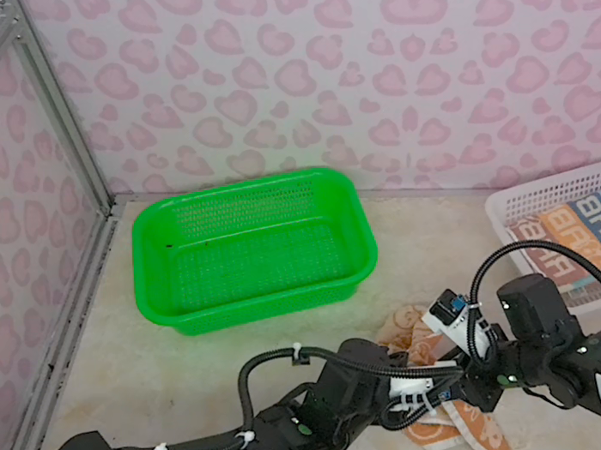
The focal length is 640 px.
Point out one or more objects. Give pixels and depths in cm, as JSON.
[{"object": "green plastic basket", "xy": [205, 260], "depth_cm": 113.6}]
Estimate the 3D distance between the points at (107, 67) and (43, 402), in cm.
54.6
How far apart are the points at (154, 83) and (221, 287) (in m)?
0.360
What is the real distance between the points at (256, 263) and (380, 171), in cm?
29.9
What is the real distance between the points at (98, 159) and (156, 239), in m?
0.238
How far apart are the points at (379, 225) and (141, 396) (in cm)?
50.2
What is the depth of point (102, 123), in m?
1.137
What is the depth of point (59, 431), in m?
0.947
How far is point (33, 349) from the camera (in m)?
1.049
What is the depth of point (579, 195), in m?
1.139
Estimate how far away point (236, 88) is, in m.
1.091
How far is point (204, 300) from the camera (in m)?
1.075
